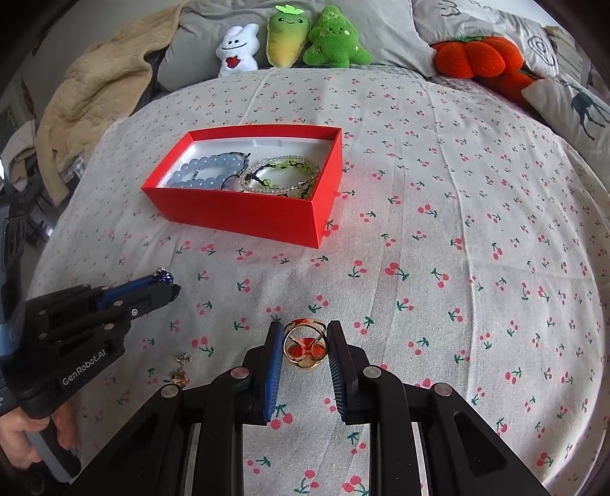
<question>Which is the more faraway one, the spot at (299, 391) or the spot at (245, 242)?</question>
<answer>The spot at (245, 242)</answer>
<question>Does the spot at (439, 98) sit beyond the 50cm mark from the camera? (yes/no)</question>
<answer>No</answer>
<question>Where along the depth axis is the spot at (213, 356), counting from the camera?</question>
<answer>Around 14.9cm</answer>
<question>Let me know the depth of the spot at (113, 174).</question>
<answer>Around 31.9cm</answer>
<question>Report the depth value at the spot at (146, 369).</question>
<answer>Around 14.5cm</answer>
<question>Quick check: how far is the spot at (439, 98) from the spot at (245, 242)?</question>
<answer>Around 39.8cm</answer>
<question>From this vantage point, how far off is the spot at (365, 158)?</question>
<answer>Around 22.4cm</answer>
